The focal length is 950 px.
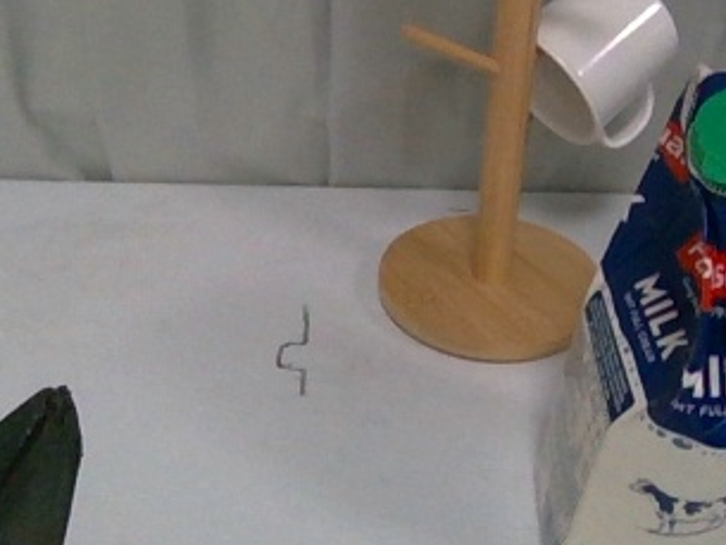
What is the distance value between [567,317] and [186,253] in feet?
0.75

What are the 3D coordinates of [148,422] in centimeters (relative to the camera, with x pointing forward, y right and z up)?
(46.2, -10.3, -7.1)

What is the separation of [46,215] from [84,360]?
0.482 ft

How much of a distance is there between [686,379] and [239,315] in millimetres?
285

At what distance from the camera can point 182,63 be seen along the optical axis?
22.06 inches

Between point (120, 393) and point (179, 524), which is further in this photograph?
point (120, 393)

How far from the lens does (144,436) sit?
45.5 centimetres

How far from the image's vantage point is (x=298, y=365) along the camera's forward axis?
1.625ft

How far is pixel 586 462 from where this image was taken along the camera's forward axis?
34.8cm

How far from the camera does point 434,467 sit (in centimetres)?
44.1

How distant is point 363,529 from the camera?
0.41m

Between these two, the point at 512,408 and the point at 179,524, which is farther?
the point at 512,408

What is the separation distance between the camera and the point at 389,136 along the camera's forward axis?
59.9 cm

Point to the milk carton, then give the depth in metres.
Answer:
[672,374], 0.307 metres

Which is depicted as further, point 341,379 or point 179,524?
point 341,379

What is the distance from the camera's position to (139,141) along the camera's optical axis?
0.61 metres

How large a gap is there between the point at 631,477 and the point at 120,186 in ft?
1.38

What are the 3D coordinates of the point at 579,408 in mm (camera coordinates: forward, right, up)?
(365, 82, -51)
